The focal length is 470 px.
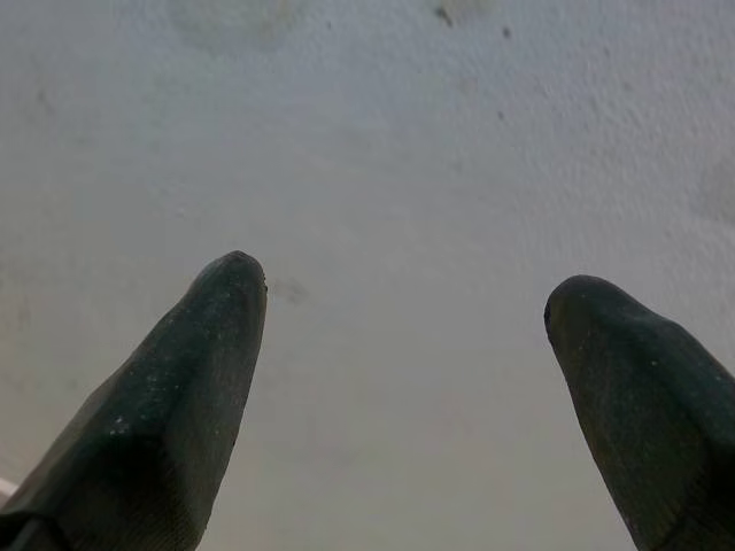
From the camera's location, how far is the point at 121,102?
0.843 ft

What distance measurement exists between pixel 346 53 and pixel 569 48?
0.10 meters

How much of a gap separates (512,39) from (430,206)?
85 millimetres

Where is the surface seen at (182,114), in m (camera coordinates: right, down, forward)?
(-0.100, -0.086, 0.251)

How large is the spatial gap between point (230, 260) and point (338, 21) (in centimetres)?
15.8

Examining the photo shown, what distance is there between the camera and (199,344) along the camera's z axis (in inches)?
2.72

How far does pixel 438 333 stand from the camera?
0.931 ft

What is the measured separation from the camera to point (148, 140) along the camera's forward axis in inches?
10.44

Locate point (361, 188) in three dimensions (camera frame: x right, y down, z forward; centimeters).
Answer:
(-0.2, -4.4, 24.8)

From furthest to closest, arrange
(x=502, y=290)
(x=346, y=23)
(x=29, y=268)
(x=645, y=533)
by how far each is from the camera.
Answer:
(x=29, y=268)
(x=502, y=290)
(x=346, y=23)
(x=645, y=533)

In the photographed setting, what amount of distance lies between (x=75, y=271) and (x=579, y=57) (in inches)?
13.83

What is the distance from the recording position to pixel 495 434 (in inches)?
12.37

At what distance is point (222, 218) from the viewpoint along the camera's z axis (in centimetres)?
28.1

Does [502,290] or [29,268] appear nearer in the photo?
[502,290]

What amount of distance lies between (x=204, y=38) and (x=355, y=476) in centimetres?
33.3

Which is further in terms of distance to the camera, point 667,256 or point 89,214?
point 89,214

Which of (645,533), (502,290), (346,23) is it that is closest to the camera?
(645,533)

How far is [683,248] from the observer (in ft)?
0.72

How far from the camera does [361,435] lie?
35.5 centimetres

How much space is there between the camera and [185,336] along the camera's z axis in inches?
2.75

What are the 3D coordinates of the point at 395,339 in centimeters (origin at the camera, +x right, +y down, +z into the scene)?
(1.9, 4.3, 29.6)

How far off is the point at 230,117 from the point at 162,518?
22.2 centimetres
